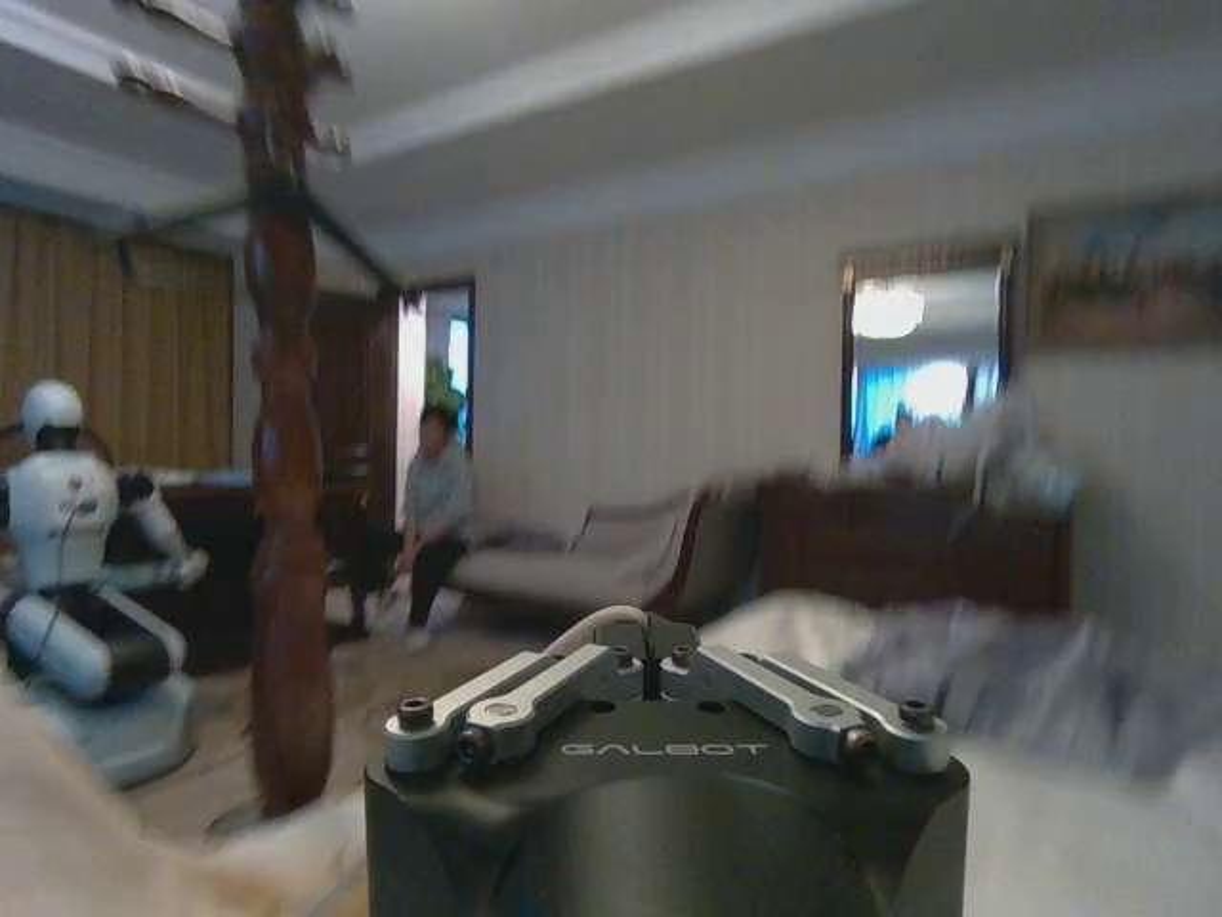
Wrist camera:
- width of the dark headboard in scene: 0.4m
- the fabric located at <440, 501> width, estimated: 0.4m
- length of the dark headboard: 1.1m
